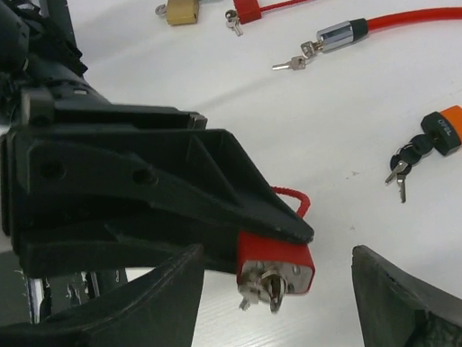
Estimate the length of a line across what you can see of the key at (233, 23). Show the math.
True size ≈ 3.4 cm
Endpoints: (229, 10), (236, 34)
Size in pixels = √((236 - 229)² + (34 - 10)²) = 25 px
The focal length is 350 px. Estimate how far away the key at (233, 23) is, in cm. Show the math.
Distance = focal length × true size / size in pixels = 350 × 3.4 / 25 = 47.6 cm
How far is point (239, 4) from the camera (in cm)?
46.2
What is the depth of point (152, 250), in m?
0.165
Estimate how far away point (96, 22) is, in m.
0.514
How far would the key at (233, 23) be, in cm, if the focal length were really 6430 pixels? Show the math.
Distance = focal length × true size / size in pixels = 6430 × 3.4 / 25 = 874.5 cm
